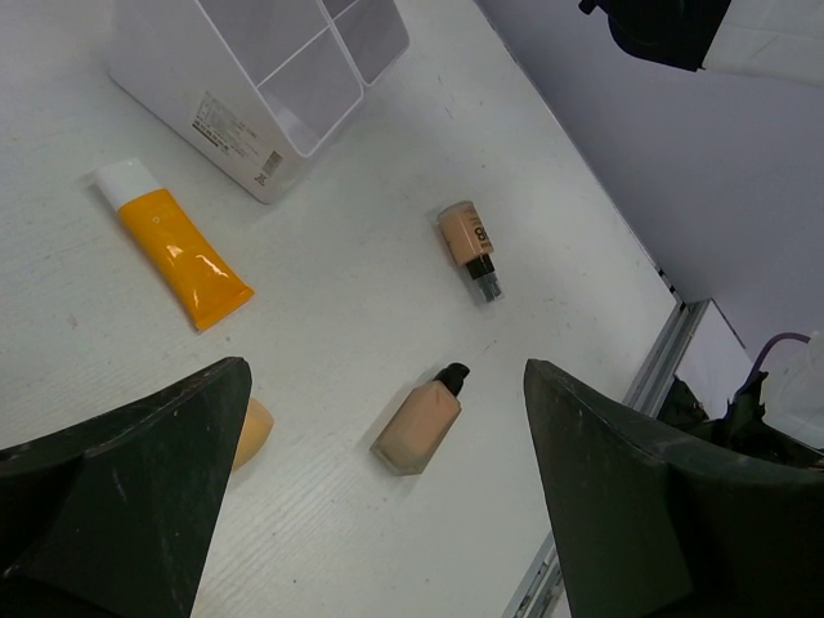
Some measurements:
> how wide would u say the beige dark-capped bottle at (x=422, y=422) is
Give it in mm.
39 millimetres
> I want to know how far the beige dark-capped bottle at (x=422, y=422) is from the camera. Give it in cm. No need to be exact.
37 centimetres
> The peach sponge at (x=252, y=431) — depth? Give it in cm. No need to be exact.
29 centimetres
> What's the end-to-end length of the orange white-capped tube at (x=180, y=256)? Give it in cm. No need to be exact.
12 centimetres
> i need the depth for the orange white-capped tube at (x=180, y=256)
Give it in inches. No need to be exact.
13 inches
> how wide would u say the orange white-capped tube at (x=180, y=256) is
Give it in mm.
35 millimetres
